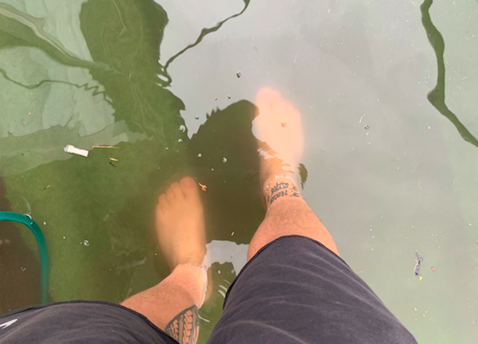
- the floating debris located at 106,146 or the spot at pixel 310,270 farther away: The floating debris located at 106,146.
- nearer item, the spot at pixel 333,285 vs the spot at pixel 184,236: The spot at pixel 333,285.
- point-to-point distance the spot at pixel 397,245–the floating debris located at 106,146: 63.9 cm.
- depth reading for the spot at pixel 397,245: 76.1 cm.
